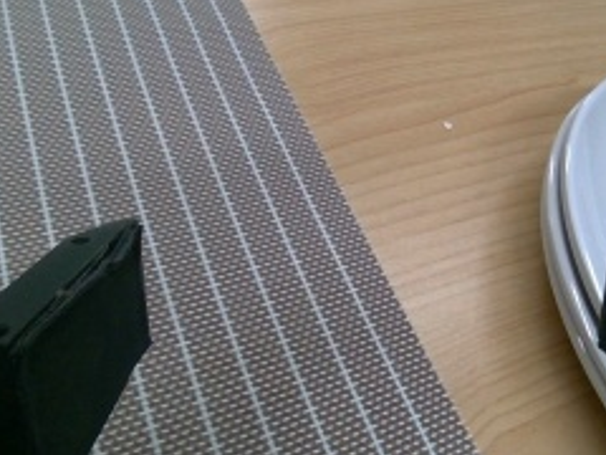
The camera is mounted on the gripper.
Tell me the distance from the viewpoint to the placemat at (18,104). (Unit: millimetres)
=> That's 178 mm.
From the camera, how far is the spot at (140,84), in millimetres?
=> Looks like 193 mm.
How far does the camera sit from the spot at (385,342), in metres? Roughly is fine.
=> That's 0.16 m.
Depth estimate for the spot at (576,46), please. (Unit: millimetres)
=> 260 mm.
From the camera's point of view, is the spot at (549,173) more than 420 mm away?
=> No.
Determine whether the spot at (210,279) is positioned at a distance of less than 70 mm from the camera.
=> No.
